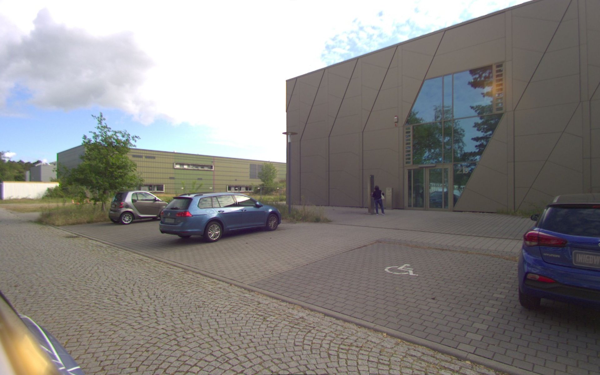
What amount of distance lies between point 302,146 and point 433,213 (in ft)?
36.4

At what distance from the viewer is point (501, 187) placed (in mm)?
15405

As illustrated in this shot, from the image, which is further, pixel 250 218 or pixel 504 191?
pixel 504 191

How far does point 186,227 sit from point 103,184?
36.3 feet

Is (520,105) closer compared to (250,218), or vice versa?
(250,218)

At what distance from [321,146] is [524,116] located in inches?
473

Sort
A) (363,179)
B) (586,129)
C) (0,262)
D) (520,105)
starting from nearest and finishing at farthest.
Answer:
(0,262), (586,129), (520,105), (363,179)

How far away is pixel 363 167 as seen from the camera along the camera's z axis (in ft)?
67.2

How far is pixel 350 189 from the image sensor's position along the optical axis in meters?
21.1

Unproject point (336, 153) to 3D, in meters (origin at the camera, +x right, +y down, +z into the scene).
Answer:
(2.92, -2.23, 21.99)

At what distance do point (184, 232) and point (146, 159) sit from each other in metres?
68.1

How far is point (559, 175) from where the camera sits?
13949 millimetres

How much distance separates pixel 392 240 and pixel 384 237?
671mm

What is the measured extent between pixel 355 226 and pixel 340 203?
30.8 feet

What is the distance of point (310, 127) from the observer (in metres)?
23.6

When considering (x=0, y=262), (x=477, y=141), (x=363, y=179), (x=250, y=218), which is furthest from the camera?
(x=477, y=141)

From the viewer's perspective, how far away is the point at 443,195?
64.2 feet

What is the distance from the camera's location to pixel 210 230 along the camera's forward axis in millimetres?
9385

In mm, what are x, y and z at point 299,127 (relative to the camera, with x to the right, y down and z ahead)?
(321, -4428, 24196)

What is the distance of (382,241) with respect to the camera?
903 centimetres

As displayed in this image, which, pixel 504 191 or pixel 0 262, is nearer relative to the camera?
pixel 0 262

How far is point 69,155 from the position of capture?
68.0 m

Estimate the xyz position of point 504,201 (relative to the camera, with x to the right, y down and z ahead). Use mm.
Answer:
(10245, 697, 15293)
